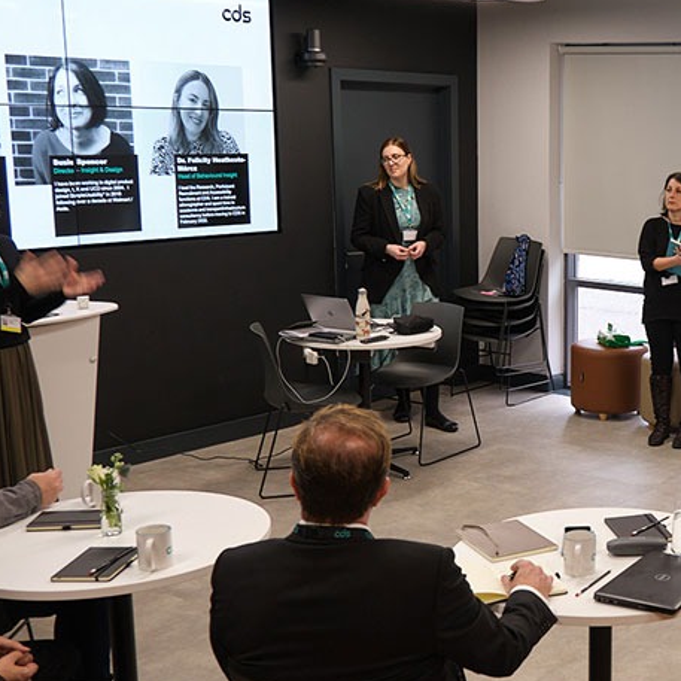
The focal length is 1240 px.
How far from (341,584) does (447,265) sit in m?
6.55

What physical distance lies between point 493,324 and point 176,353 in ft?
7.47

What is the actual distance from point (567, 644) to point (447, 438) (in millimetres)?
3018

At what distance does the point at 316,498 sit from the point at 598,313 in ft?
21.6

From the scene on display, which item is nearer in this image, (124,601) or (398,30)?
(124,601)

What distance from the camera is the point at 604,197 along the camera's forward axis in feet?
27.3

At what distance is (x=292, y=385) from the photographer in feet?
21.9

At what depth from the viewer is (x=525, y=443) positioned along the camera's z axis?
725 centimetres

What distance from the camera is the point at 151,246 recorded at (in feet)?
22.7

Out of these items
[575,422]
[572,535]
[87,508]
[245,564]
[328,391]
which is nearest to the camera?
[245,564]

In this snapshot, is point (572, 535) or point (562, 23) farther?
point (562, 23)

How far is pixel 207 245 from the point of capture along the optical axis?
23.7 feet

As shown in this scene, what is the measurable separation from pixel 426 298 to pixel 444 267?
3.47 ft

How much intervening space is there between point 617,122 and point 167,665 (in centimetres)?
524

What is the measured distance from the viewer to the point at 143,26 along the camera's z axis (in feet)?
22.3

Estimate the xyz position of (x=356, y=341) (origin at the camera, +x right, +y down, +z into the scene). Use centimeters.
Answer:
(8, 1, 634)

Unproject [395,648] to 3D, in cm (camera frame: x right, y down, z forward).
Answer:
(10, 58, 231)

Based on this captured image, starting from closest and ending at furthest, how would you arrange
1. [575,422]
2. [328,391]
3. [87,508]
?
[87,508]
[328,391]
[575,422]

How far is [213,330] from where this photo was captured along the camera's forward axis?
24.1ft

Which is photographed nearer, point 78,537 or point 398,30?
point 78,537

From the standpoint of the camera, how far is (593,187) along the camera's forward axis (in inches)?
330

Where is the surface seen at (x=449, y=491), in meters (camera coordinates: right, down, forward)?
(0.55, 0.77, 6.31)

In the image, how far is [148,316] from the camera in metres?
6.97
